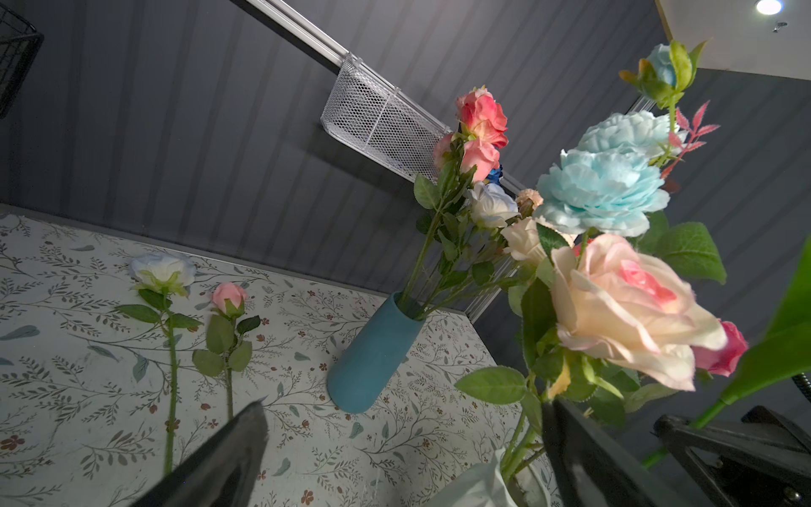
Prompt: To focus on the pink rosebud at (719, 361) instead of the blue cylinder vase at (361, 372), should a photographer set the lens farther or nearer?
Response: nearer

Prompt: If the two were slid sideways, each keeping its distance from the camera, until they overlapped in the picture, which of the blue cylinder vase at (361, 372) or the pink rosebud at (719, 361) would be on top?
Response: the pink rosebud

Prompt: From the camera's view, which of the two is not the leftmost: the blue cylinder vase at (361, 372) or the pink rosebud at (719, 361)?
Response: the pink rosebud

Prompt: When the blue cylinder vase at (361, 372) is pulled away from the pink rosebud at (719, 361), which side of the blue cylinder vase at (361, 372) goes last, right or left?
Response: right

